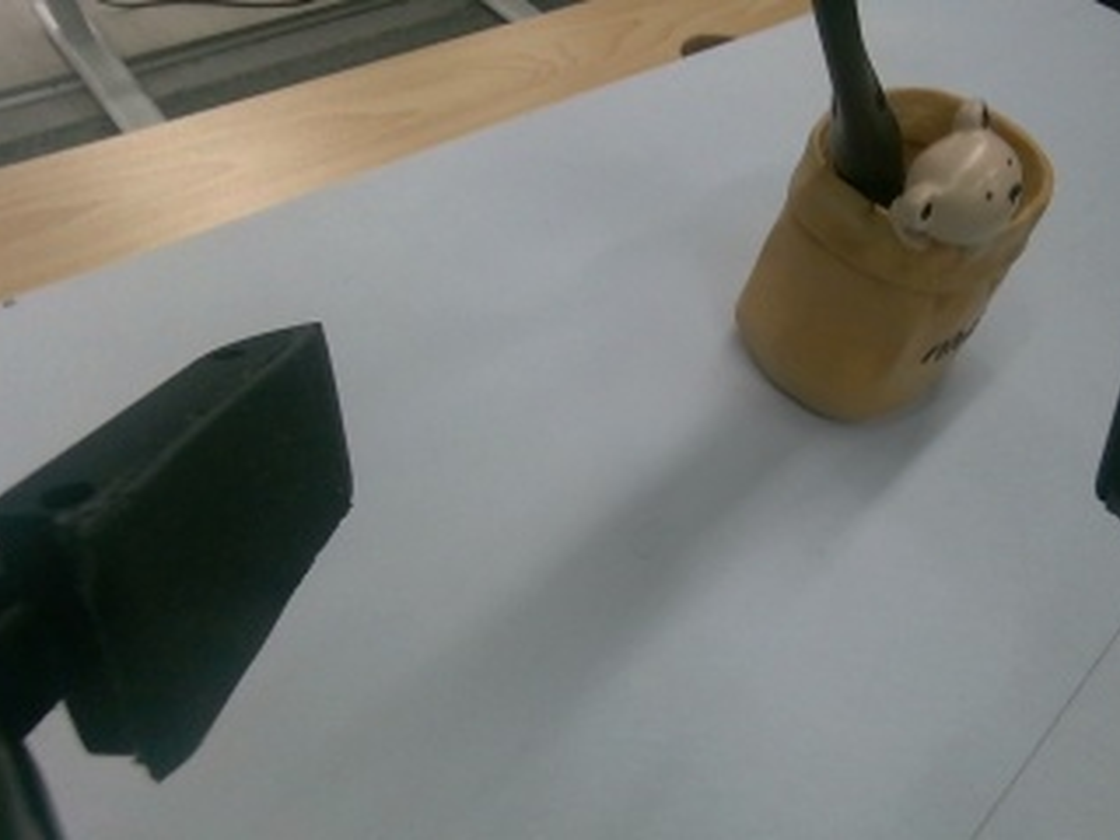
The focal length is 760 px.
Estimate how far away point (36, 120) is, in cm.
123.5
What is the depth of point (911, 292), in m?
0.21
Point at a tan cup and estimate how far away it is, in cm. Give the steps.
Pixel: (859, 306)
Edge pixels: (789, 193), (985, 308)
Size in the image = sqrt((985 - 789)**2 + (308 - 193)**2) = 227 px
Physical size ~ 6.9 cm
Distance from the camera = focal length * physical size / size in the image = 760 * 6.9 / 227 = 23.1 cm
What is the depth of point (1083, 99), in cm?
41.4
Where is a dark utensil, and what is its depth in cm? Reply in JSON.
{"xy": [869, 166], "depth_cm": 19.3}
